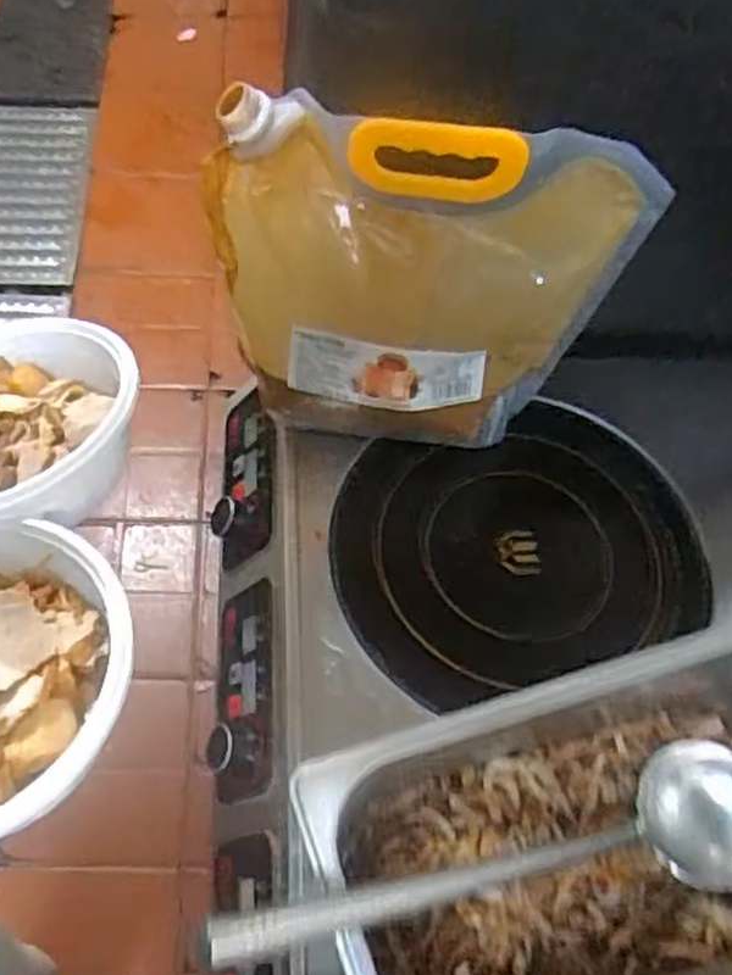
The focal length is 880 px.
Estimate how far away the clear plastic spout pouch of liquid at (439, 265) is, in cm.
58.8
